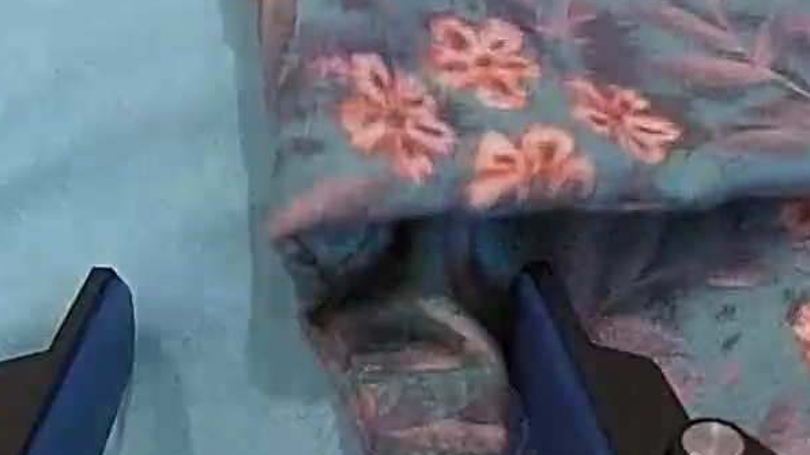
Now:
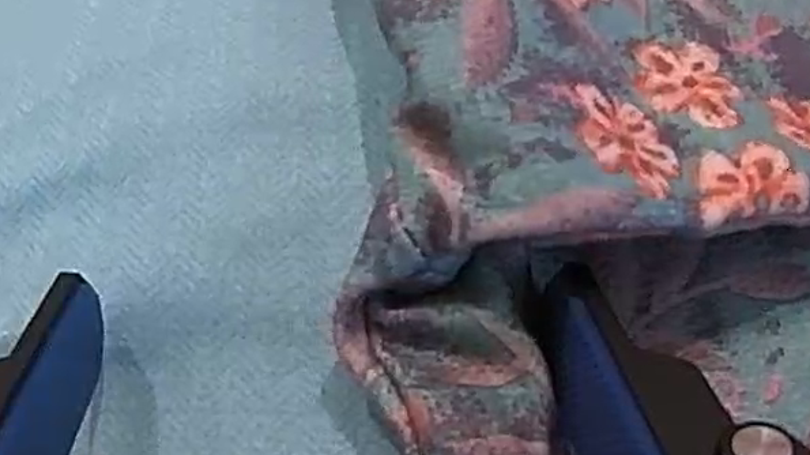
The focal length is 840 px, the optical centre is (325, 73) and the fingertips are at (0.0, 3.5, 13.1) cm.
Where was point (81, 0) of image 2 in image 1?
[39, 8]
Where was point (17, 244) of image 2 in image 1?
out of view
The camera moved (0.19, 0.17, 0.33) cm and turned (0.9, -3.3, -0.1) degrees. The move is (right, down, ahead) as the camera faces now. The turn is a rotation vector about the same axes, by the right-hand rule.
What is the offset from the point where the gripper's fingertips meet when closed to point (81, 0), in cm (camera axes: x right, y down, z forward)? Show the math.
Match in image 1: (39, 8)
Lens distortion: too large to triangulate
Estimated depth: about 18.0 cm
Right of the camera: about -5.4 cm
Down from the camera: about -1.6 cm
From the fingertips = (right, down, depth) - fingertips = (-5.4, -1.6, 18.0) - (0.0, 3.5, 13.1) = (-5.4, -5.1, 4.9) cm
Between the fingers? no
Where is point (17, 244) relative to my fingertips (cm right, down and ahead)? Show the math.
Match in image 1: out of view, so can't triangulate
Estimated depth: about 13.9 cm
Right of the camera: about -5.4 cm
Down from the camera: about 3.0 cm
From the fingertips = (right, down, depth) - fingertips = (-5.4, 3.0, 13.9) - (0.0, 3.5, 13.1) = (-5.4, -0.5, 0.8) cm
Between the fingers? no
